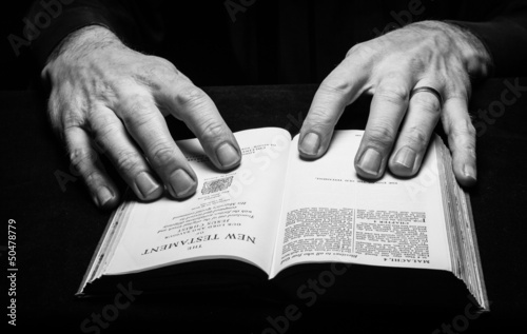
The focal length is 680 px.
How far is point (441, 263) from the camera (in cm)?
45.8
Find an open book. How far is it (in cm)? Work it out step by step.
Pixel: (293, 219)
Opposite edges: (103, 235), (467, 210)
Apparent size = √((467 − 103)² + (235 − 210)²) = 365 px
Real size ≈ 27.0 cm
Distance = focal length × real size ÷ apparent size = 680 × 27.0 ÷ 365 = 50.3 cm
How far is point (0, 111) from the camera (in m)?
0.71
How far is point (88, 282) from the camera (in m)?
0.49
